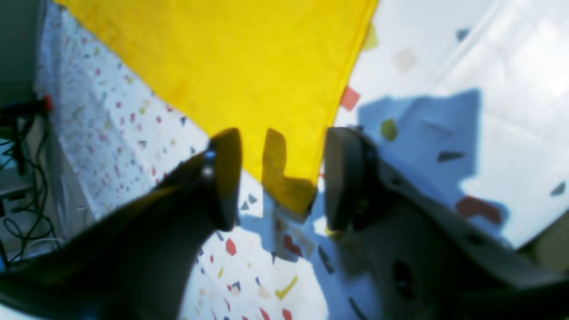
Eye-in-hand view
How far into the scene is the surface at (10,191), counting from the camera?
1.034m
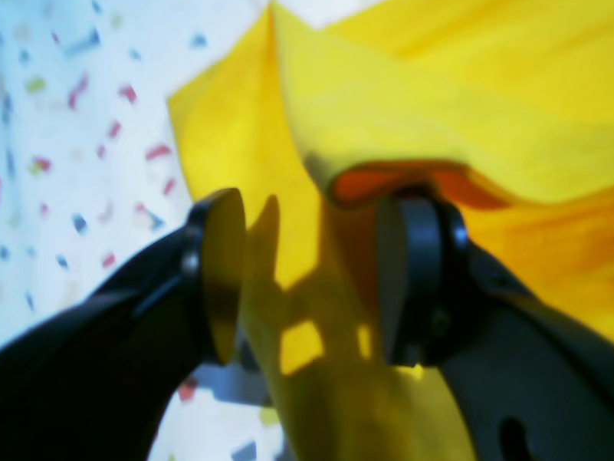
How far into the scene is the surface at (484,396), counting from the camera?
0.079m
